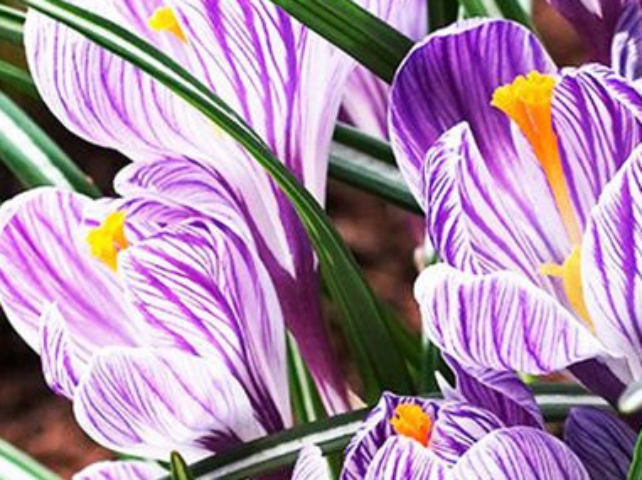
> Determine the distance from the yellow stamen @ column 540, row 135 to the grass-like leaf @ column 310, row 213. [millimeters] Leave out the unit.
36
> Report the depth value at the point at column 506, row 194. [millimeters] Leave out the unit.
405
> Where along the depth axis is the grass-like leaf @ column 310, row 213, counting from the camera in millimeters? Leave out the unit.
413
> Quick one: depth of the point at column 474, row 401 in millimeters? Leave out the unit.
406
> What depth would a depth sensor at the camera report for the yellow stamen @ column 540, row 135 in millimeters? Leave out the unit.
398
> Could you check if the point at column 599, row 123 is closer to the camera than 600 millimetres?
yep
> Tell me the distance between the point at column 599, row 123 and the point at column 518, row 59. [millimeters] Leave out the unit.
18
> From where this photo was taken, how far away is the point at column 518, row 59 in millimeters? Leave out the unit.
410
